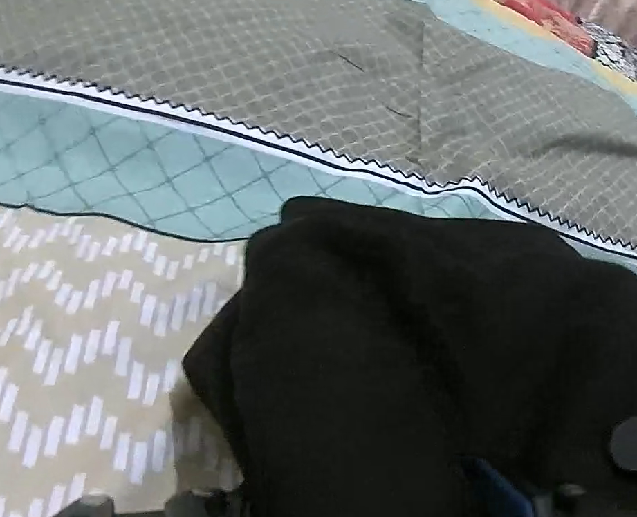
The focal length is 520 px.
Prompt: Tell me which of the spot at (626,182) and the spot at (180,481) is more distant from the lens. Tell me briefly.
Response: The spot at (626,182) is more distant.

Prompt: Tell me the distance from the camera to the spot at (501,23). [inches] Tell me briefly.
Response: Estimated at 18.8in.

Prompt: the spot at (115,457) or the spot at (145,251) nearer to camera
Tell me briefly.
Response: The closer one is the spot at (115,457).

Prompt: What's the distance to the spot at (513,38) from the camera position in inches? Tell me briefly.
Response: Estimated at 18.3in.

